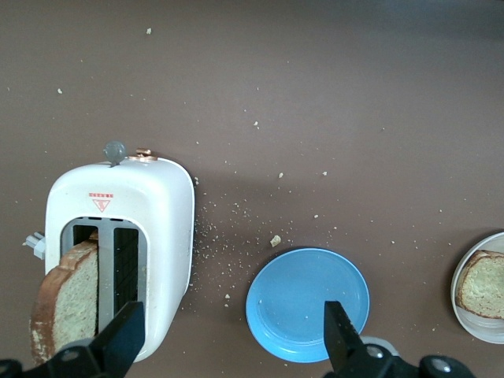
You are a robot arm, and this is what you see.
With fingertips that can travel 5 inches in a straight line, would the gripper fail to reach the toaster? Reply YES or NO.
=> YES
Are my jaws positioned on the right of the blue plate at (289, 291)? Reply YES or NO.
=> NO
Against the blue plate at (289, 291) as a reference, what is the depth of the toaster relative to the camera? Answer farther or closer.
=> closer
